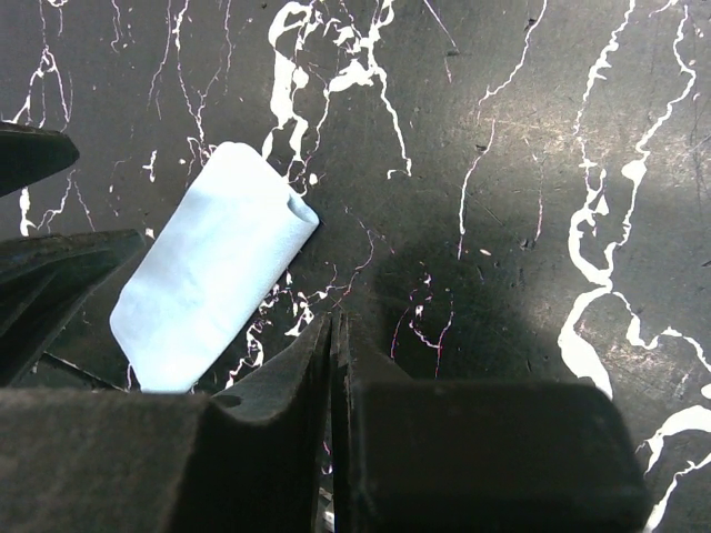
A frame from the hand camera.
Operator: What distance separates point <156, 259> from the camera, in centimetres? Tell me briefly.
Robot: I'd say 22.8 centimetres.
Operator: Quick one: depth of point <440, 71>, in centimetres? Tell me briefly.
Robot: 16.8 centimetres.
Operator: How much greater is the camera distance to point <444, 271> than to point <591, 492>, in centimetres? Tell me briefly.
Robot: Point <444, 271> sits 14.8 centimetres further back.
